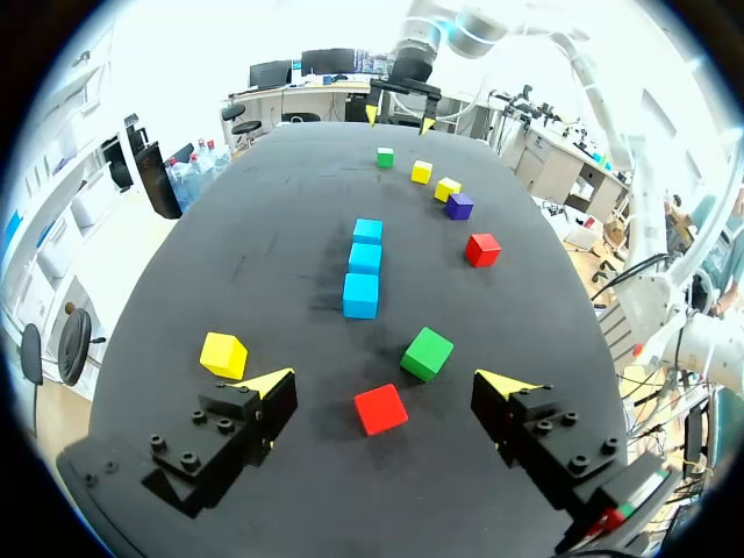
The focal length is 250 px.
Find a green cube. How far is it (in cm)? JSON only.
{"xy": [426, 351], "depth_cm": 18.5}
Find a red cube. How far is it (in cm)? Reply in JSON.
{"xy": [381, 408], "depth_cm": 15.4}
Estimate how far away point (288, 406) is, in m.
0.091
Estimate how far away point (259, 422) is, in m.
0.063
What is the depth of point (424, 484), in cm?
14.1
